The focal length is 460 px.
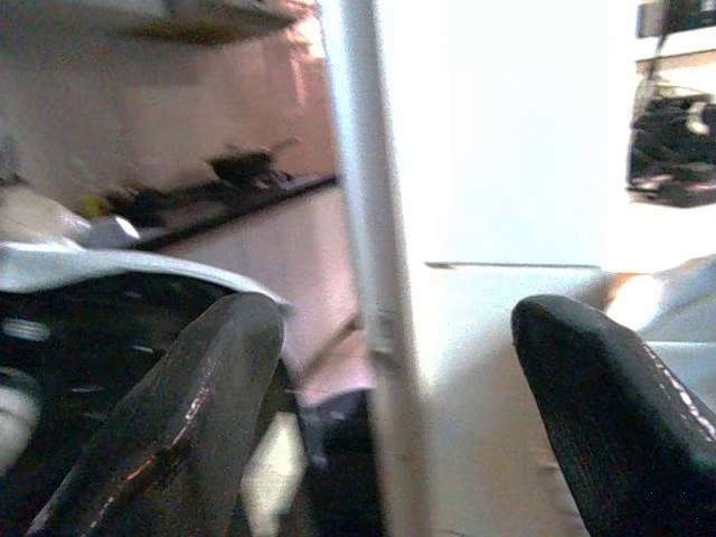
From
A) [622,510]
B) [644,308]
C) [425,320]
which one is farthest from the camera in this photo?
[425,320]

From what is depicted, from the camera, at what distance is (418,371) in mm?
346

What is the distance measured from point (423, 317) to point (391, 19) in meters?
0.20

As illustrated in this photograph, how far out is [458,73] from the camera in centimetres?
27.0

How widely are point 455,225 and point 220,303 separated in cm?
23.5

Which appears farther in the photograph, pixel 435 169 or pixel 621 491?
pixel 435 169

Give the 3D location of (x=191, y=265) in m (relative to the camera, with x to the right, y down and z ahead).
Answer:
(-0.114, -0.003, 0.293)

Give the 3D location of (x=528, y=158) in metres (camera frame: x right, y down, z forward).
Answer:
(0.098, -0.068, 0.273)

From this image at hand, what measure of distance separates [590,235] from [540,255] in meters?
0.03

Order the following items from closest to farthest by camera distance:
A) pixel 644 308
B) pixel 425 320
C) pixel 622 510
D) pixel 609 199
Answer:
pixel 622 510 < pixel 644 308 < pixel 609 199 < pixel 425 320

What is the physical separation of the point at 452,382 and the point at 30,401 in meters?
0.30

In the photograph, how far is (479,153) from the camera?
0.28 meters

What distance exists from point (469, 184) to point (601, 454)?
0.783ft

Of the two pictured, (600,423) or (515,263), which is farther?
(515,263)

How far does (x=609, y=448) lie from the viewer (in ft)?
0.22

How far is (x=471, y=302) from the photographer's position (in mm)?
318

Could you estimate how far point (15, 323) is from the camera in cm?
32.6

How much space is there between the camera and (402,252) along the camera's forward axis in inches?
12.28

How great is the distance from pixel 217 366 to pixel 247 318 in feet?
0.06

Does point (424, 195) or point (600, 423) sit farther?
point (424, 195)

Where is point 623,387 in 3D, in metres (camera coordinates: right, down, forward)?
(0.036, 0.017, 0.064)

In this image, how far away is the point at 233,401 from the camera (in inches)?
2.91

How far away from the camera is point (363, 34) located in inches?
10.53
